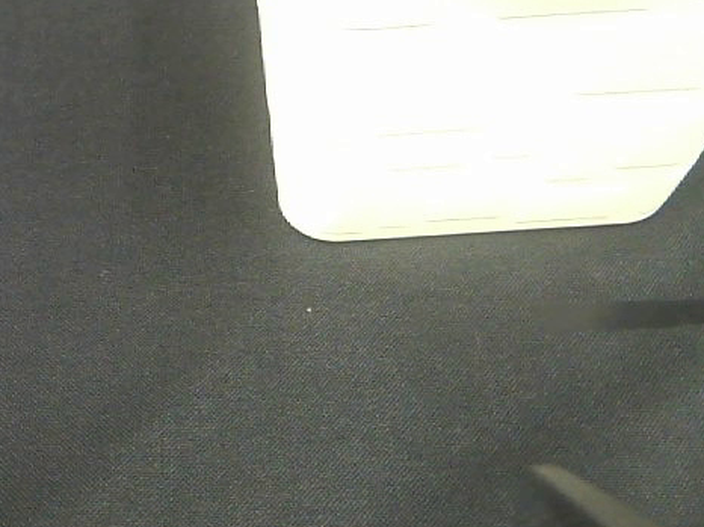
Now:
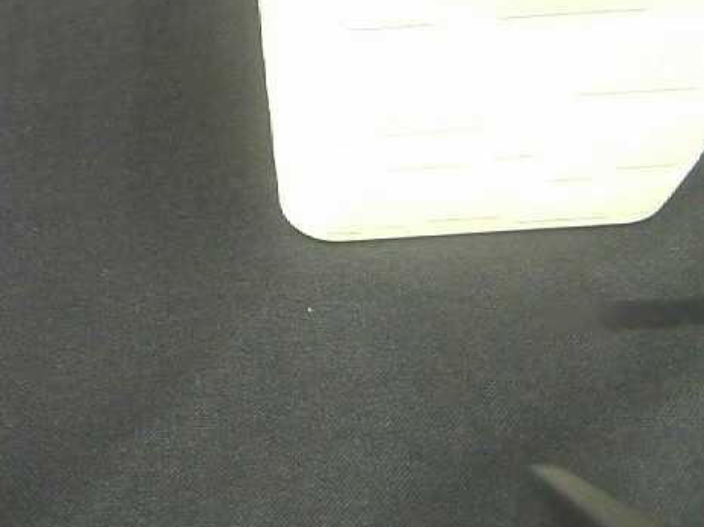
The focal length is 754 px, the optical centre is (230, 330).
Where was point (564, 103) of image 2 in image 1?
[563, 103]
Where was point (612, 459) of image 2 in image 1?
[611, 459]
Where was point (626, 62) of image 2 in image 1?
[625, 62]
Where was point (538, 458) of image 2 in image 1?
[537, 458]
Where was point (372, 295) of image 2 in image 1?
[371, 295]
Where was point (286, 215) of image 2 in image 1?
[285, 215]
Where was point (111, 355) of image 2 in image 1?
[110, 355]
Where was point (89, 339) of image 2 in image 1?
[88, 339]
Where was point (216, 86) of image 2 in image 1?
[215, 86]
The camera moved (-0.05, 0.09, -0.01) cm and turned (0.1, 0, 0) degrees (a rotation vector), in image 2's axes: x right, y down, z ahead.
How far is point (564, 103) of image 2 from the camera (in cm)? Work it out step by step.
Match in image 1: (563, 103)
Lens distortion: small
Corrected for the turn = (563, 103) rotated by (-0.1, 0, 0) degrees = (563, 104)
Disparity in x = 563 - 564 = -1 px, too small to triangulate
Depth by eye ≈ 34.1 cm
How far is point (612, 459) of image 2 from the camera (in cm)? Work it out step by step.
Match in image 1: (611, 459)
Lens distortion: small
Corrected for the turn = (611, 459) rotated by (-0.1, 0, 0) degrees = (611, 460)
Disparity in x = 611 - 612 = -1 px, too small to triangulate
Depth by eye ≈ 35.6 cm
